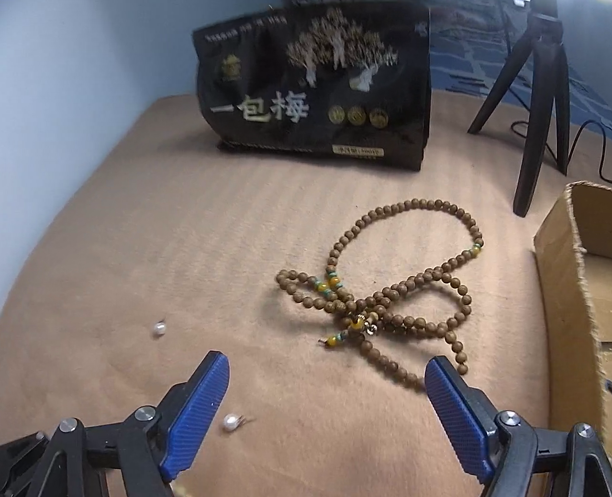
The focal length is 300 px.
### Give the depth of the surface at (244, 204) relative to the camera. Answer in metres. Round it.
0.26 metres.

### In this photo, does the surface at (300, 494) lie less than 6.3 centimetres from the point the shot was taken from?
No.

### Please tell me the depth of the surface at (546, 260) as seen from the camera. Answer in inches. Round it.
6 inches.

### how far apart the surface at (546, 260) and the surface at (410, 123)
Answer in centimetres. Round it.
15 centimetres.

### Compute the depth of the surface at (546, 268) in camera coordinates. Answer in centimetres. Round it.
14 centimetres.

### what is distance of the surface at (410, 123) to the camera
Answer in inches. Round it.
8 inches.

